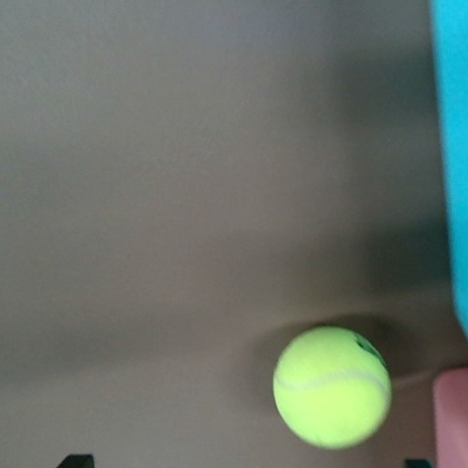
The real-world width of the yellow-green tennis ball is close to 6.6 cm.
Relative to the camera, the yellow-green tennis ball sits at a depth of 28.6 cm.
